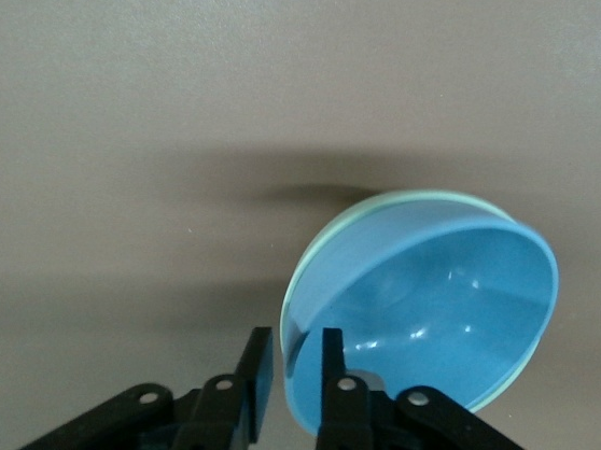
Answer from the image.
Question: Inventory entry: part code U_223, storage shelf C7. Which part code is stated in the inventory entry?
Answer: The part code stated in the inventory entry is U_223.

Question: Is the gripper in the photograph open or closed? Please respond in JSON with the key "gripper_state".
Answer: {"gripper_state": "open"}

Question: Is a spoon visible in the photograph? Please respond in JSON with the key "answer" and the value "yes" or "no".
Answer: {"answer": "no"}

Question: How far is the green bowl @ (330, 236) from where the fingertips are? Use a full sentence.
Answer: Right now, the green bowl @ (330, 236) is 5.4 cm from the gripper tips.

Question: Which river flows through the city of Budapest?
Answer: The Danube flows through the city of Budapest.

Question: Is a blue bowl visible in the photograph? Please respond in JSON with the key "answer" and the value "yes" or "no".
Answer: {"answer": "yes"}

